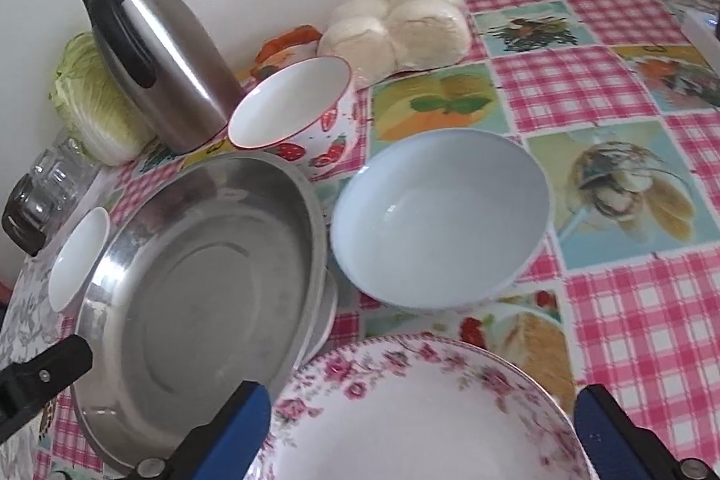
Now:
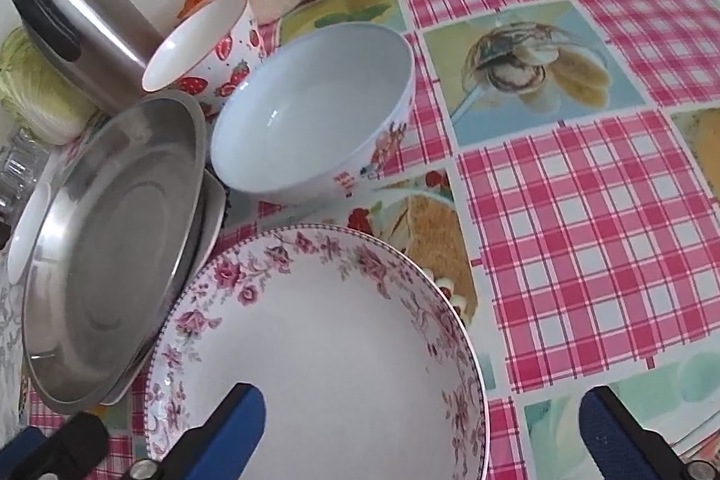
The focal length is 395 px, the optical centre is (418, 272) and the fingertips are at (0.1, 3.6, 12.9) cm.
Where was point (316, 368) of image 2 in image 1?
[425, 466]
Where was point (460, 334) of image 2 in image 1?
[580, 453]
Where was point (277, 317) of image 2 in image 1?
[386, 415]
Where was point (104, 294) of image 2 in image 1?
[173, 353]
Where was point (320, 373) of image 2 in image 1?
[430, 472]
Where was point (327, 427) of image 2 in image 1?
out of view
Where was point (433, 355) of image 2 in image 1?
[544, 465]
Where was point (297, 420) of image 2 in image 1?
out of view
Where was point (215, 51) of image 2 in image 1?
[319, 122]
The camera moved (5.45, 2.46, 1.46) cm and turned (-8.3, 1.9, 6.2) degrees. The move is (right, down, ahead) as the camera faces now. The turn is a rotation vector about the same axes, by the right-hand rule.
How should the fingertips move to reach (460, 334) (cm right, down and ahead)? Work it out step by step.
In image 1: (580, 453)
Lens distortion: too large to triangulate
Estimated depth ≈ 13.9 cm
Right of the camera = (x − centre x) × depth ÷ focal length = (460 − 418) × 13.9 ÷ 395 = 1.5 cm
Down from the camera = (y − centre y) × depth ÷ focal length = (334 − 272) × 13.9 ÷ 395 = 2.2 cm
Offset = (right, down, depth) − fingertips = (1.5, 2.2, 13.9) − (0.1, 3.6, 12.9) = (1.4, -1.4, 1.0) cm
If I closed now, would that point be between the fingertips? maybe
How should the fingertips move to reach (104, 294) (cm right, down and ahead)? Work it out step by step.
In image 1: (173, 353)
Lens distortion: too large to triangulate
Estimated depth ≈ 21.3 cm
Right of the camera ≈ -22.2 cm
Down from the camera ≈ 1.5 cm
Offset = (right, down, depth) − fingertips = (-22.2, 1.5, 21.3) − (0.1, 3.6, 12.9) = (-22.3, -2.1, 8.4) cm
If I closed now, would that point be between the fingertips? no
